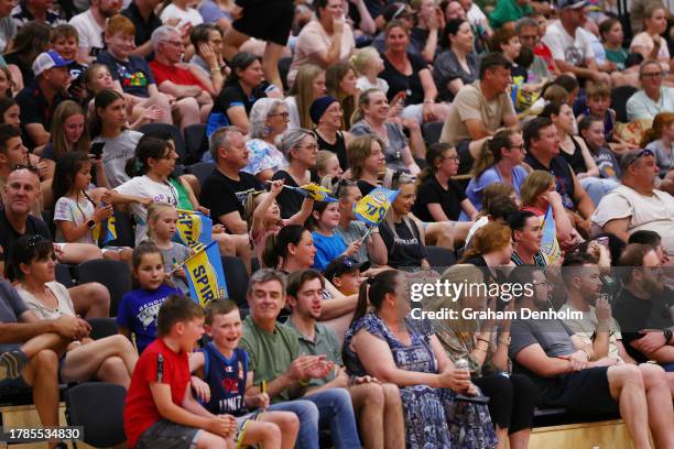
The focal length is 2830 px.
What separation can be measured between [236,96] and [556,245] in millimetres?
3149

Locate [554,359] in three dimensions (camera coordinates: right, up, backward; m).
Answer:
(1.08, -0.67, -13.99)

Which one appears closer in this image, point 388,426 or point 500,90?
point 388,426

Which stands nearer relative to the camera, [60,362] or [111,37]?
[60,362]

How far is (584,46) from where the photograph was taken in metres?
25.3

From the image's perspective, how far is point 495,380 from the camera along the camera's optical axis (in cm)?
1312

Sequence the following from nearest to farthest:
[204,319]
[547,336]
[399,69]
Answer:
[204,319]
[547,336]
[399,69]

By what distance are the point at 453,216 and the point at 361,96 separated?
133cm

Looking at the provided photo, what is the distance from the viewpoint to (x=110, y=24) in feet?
59.9

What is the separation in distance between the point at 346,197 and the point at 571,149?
15.6 feet

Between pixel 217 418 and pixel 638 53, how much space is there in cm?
1522

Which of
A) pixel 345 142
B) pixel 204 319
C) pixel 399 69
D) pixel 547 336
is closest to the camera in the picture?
pixel 204 319

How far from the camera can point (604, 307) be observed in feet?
47.2

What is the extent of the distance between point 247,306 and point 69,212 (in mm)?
1046

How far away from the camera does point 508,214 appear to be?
1568cm

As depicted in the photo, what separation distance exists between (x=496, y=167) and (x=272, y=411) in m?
6.59

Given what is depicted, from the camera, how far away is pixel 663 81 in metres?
24.5

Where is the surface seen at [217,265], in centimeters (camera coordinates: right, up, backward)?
(-57, -20, -1359)

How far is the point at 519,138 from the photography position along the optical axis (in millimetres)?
17814

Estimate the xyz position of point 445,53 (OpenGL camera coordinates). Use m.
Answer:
(0.86, 1.35, -22.33)

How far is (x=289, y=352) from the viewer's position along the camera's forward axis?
12430 millimetres

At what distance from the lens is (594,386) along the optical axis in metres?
13.8

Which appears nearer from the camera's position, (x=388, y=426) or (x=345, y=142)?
(x=388, y=426)
